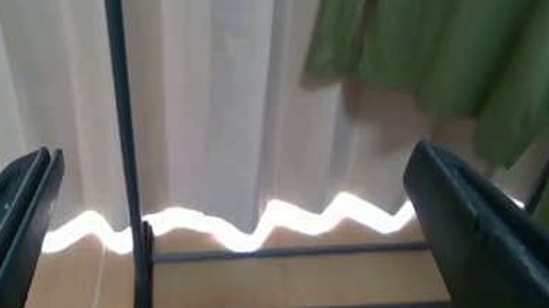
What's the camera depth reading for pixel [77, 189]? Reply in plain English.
The camera is 102.1cm from pixel [77, 189].
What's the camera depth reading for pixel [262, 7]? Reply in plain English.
The camera is 76.2cm from pixel [262, 7].
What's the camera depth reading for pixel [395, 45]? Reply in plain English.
The camera is 79.6cm from pixel [395, 45].
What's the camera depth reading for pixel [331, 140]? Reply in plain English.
The camera is 99.8cm from pixel [331, 140].
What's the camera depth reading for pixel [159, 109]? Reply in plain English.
The camera is 94.3cm from pixel [159, 109].
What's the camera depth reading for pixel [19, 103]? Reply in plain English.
The camera is 82.1cm from pixel [19, 103].
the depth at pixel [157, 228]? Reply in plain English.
About 109.3cm from the camera.
